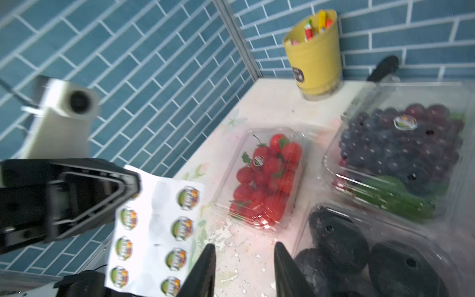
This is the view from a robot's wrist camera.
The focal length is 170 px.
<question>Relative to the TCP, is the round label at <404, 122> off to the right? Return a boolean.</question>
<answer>True</answer>
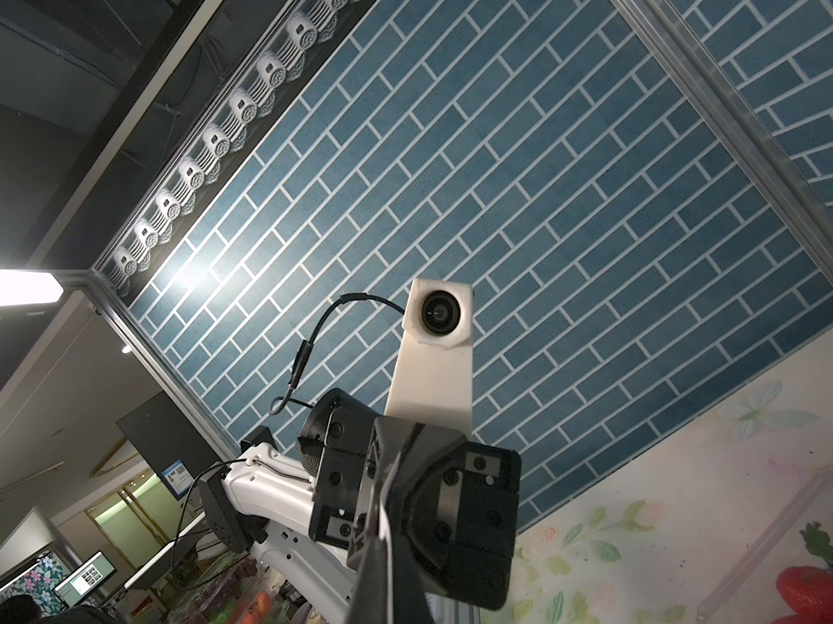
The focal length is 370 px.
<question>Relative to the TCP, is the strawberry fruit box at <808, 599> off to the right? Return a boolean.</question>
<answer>True</answer>
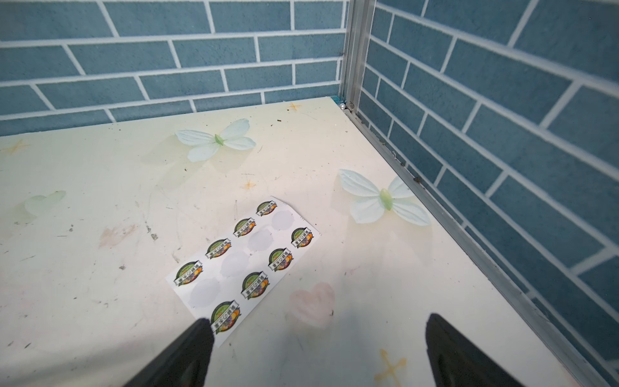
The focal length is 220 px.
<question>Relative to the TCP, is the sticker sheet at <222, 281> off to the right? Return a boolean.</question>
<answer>False</answer>
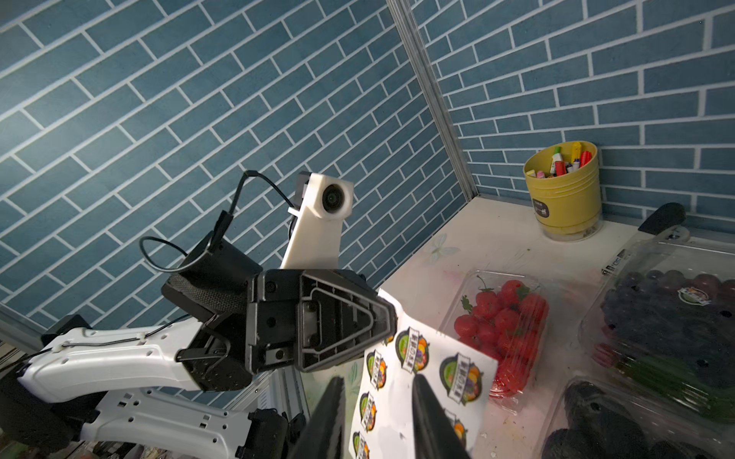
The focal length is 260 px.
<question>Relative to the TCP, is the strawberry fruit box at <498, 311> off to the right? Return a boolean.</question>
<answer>True</answer>
